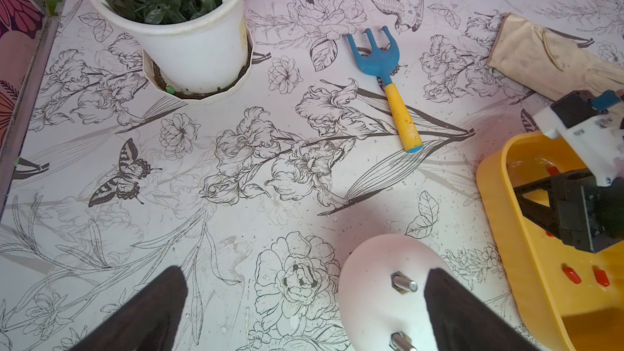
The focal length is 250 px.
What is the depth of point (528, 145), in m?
0.346
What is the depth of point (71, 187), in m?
0.320
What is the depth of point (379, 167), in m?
0.358
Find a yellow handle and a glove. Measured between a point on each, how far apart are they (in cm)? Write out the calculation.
Yellow handle: at (411, 138), depth ≈ 35.1 cm
Glove: at (539, 58), depth ≈ 44.2 cm
Difference across the image ≈ 29.9 cm
Depth difference = 44.2 - 35.1 = 9.1 cm
Straight-line distance = sqrt(difference across the image^2 + depth difference^2) = sqrt(29.9^2 + 9.1^2) = 31.3 cm
